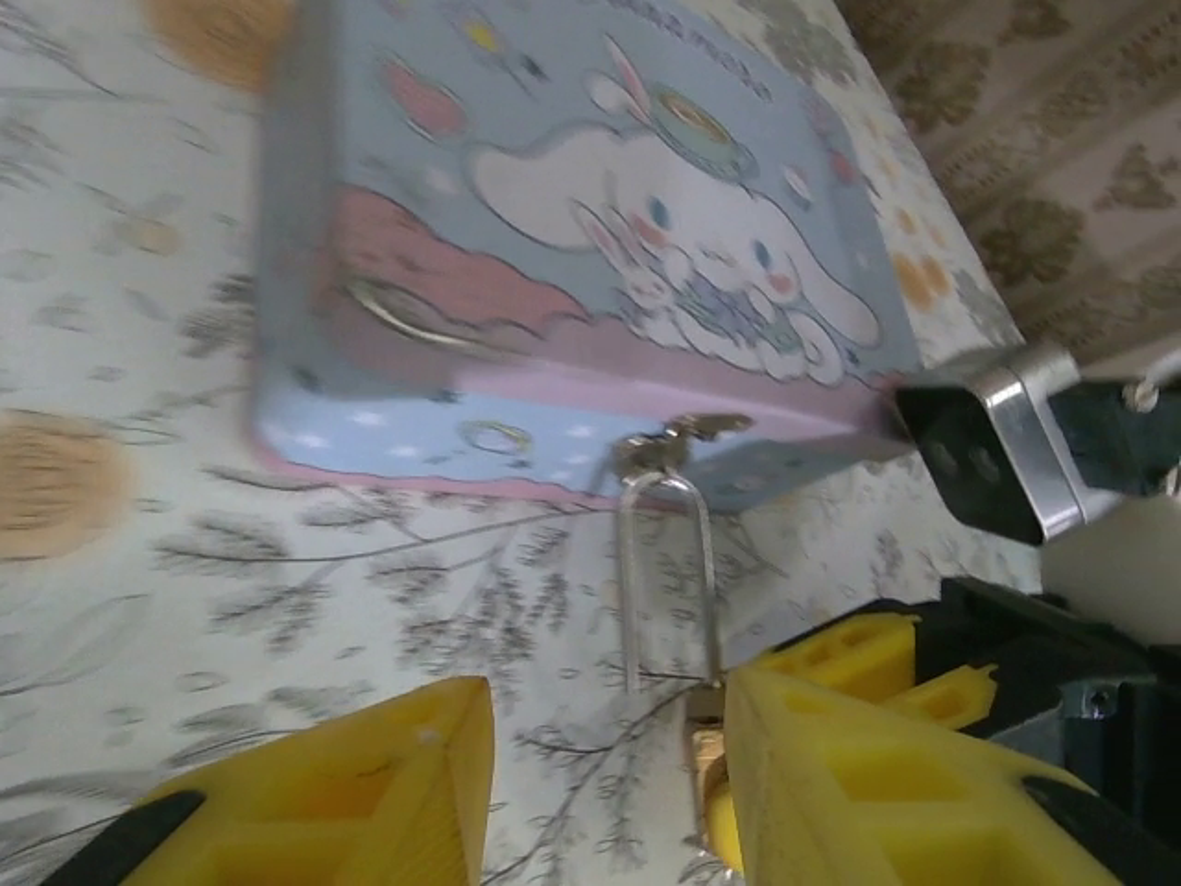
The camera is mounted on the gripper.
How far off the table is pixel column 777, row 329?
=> about 7.4 cm
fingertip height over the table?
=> about 8.4 cm
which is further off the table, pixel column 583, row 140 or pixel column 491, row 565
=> pixel column 583, row 140
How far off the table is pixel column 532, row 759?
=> about 0.0 cm
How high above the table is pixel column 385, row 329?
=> about 7.2 cm
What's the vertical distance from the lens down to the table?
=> about 16.3 cm
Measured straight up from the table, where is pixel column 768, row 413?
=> about 7.2 cm
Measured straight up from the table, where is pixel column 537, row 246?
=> about 7.4 cm
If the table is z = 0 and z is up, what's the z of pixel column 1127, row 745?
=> about 10.4 cm
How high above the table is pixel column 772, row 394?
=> about 7.4 cm
